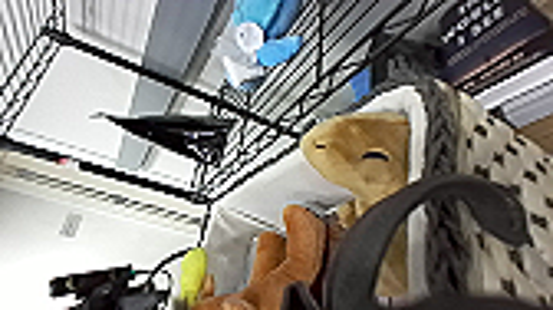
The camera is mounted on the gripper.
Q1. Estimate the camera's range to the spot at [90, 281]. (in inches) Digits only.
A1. 17.1

